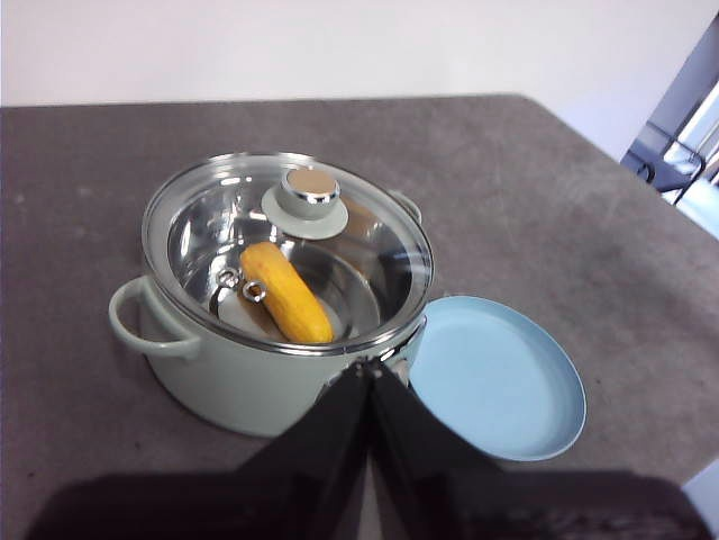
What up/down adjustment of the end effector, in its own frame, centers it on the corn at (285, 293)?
10.3 cm down
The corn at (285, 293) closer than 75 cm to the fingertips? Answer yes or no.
Yes
